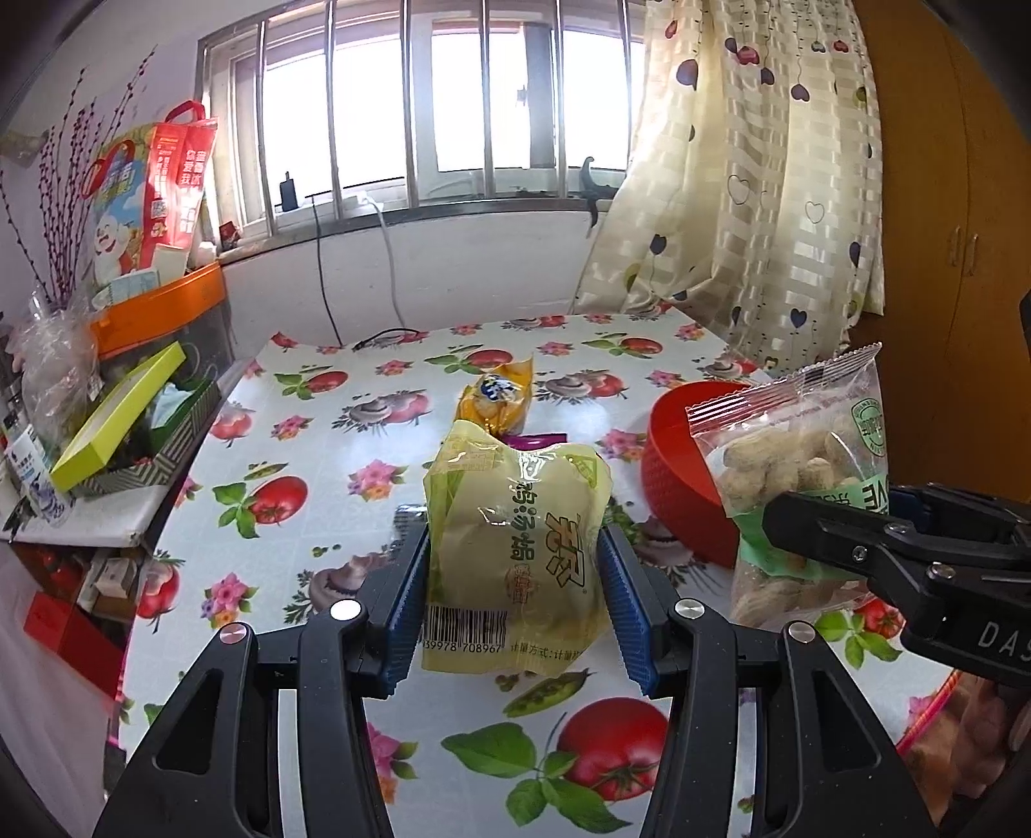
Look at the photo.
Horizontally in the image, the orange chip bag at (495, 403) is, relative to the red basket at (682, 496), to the left.
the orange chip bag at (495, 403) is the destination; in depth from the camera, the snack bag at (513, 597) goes farther
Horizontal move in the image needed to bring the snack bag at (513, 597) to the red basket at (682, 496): right.
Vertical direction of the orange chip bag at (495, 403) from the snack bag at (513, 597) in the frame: up
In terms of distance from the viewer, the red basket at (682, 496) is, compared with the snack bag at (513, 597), farther.
